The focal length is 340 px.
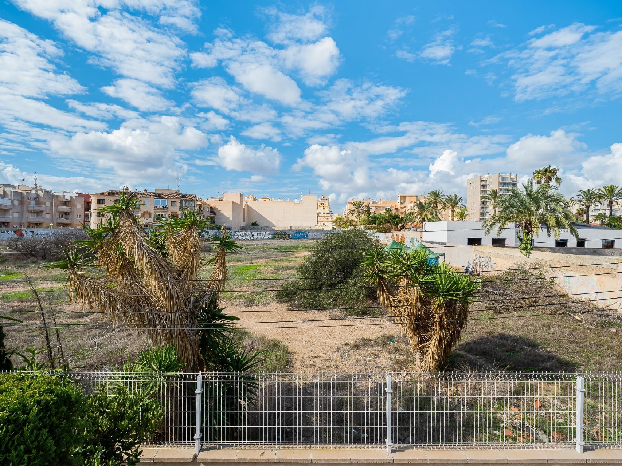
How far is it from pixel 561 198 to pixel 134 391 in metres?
22.6

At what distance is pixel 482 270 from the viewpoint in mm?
23439

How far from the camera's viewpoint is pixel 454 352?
12.1 metres

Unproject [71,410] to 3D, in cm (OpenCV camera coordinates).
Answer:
(-268, 199, 366)

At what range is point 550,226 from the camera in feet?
63.7

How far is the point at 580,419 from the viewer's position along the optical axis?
240 inches

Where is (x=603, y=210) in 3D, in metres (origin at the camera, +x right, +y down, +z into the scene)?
(62.55, -4.82, 73.73)

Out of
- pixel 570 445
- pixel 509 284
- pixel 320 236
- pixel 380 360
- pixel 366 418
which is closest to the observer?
pixel 570 445

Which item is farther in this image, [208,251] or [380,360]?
[380,360]

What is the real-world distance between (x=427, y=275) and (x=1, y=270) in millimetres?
35411

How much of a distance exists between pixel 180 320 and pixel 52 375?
7.62ft

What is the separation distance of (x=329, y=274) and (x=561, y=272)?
12.2m

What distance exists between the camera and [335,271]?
67.6 feet

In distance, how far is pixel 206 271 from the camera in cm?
2135

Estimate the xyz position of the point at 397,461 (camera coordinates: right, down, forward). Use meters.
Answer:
(1.49, 3.95, 5.83)

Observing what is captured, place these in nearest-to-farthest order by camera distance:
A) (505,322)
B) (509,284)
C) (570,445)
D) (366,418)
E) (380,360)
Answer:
(570,445)
(366,418)
(380,360)
(505,322)
(509,284)

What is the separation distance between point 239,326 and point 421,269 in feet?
29.9

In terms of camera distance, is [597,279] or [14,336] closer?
[14,336]

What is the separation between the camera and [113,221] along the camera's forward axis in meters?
7.18

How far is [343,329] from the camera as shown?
15.2 meters

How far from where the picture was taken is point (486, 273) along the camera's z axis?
72.9ft

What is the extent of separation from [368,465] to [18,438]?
5.09 metres

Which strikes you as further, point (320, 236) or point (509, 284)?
point (320, 236)
